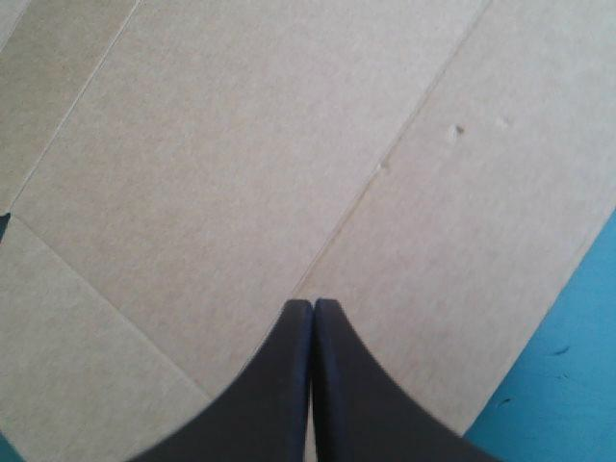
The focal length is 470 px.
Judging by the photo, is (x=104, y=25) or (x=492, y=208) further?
(x=104, y=25)

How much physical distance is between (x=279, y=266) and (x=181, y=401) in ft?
0.29

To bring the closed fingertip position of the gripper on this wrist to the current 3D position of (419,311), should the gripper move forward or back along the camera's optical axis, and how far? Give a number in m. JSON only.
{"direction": "forward", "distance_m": 0.105}

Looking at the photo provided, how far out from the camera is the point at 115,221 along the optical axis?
0.28m

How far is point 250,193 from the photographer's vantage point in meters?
0.26

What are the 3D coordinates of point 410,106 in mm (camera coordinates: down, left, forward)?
(-53, -53, 245)

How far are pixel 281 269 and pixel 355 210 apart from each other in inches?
1.97

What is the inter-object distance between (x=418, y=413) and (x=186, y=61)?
263 millimetres

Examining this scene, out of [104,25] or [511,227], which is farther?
[104,25]

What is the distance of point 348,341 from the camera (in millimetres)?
96

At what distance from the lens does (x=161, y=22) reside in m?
0.30

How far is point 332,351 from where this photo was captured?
0.300 feet

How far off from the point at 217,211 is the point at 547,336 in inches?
6.85

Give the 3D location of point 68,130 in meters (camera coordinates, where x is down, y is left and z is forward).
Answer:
(-0.050, 0.151, 0.305)

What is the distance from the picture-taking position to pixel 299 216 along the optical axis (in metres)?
0.25

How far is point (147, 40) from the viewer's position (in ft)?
0.98

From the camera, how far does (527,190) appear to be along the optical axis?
222mm

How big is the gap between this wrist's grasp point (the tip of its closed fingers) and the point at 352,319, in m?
0.12

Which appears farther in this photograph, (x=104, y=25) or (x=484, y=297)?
(x=104, y=25)

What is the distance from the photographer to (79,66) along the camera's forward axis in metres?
0.31

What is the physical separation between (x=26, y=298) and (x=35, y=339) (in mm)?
25

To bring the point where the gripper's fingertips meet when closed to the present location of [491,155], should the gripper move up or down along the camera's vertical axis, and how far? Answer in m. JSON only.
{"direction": "up", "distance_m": 0.058}

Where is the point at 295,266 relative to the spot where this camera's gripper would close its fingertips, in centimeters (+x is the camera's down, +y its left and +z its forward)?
(-0.2, 0.7, 12.6)

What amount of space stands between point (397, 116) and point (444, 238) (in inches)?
2.62

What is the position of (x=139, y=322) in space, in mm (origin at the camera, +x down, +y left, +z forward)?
(64, 94, 268)
